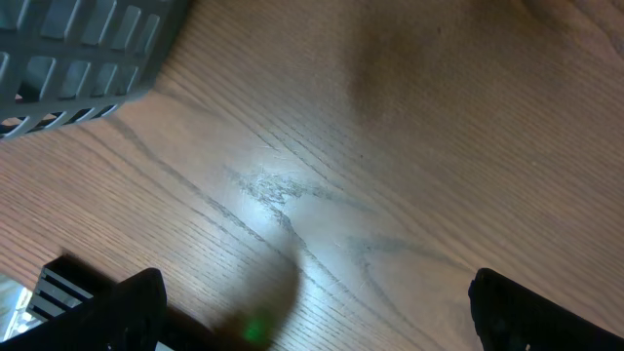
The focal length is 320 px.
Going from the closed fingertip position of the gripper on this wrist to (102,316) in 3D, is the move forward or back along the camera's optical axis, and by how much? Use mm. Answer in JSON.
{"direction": "back", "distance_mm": 25}

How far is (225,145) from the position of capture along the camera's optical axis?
0.861 feet

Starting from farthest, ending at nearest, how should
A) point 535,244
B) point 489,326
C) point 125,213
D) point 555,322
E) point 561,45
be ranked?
point 125,213 > point 535,244 > point 561,45 > point 489,326 > point 555,322

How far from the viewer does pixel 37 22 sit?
0.427ft

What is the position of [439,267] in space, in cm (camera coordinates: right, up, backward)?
(10.7, -7.8, -26.8)

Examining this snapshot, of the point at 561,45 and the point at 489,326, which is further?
the point at 561,45

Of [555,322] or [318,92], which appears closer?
[555,322]

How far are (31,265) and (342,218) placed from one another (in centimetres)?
31.0

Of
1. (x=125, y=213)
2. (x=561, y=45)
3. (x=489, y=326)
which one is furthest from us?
(x=125, y=213)

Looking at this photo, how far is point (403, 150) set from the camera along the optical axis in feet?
0.82

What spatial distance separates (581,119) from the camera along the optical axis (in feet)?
0.76

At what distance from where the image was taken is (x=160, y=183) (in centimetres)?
27.6

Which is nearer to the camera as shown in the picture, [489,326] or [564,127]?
[489,326]

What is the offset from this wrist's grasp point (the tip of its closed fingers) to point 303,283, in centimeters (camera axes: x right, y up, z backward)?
(-0.8, -6.2, -18.9)

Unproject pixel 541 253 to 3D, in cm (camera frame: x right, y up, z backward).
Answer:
(18.7, -6.3, -25.7)

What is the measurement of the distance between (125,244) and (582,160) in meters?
0.39

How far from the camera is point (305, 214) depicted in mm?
269

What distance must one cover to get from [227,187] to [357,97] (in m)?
0.13

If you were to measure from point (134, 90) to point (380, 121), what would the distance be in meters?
0.19

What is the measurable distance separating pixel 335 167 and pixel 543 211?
0.17m

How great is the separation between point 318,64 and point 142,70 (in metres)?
0.13

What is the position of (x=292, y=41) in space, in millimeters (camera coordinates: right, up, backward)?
(-17, 102, -239)

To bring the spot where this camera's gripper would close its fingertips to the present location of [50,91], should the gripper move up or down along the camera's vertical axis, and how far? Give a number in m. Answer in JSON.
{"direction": "up", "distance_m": 0.076}

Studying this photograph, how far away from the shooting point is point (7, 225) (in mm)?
301

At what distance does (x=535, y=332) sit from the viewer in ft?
0.22

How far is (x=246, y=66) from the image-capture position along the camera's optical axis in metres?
0.25

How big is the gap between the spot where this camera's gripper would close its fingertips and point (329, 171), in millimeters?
168
